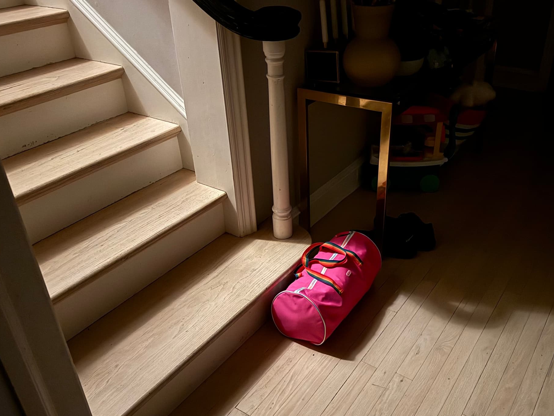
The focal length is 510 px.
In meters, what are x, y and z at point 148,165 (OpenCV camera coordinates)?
(-0.51, -0.17, 2.03)

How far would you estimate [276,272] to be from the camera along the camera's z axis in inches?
71.7

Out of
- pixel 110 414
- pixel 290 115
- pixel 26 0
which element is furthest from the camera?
pixel 26 0

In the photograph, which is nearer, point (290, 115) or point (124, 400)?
point (124, 400)

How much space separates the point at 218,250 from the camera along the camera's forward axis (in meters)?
1.95

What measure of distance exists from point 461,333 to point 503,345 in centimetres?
13

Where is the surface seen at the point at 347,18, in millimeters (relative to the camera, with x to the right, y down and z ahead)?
(294, -784, 2132)

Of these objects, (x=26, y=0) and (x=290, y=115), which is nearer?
(x=290, y=115)

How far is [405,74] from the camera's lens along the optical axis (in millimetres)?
1995

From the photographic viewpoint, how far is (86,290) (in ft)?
5.15

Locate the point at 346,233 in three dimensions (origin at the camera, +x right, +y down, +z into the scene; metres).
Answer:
(0.27, 0.10, 1.96)

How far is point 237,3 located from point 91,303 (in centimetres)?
103

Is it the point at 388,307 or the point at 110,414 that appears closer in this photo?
the point at 110,414

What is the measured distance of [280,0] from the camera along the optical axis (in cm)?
181

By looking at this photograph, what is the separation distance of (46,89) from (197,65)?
609 millimetres

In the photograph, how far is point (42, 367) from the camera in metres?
1.07

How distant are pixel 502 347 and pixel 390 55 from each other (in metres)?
1.06

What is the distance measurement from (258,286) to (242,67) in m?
0.74

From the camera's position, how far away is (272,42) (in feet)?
5.34

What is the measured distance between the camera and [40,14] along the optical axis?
7.09 feet

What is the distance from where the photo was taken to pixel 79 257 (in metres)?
1.64

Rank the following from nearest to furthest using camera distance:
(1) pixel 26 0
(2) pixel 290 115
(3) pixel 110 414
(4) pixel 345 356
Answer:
(3) pixel 110 414
(4) pixel 345 356
(2) pixel 290 115
(1) pixel 26 0

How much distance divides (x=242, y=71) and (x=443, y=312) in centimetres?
110
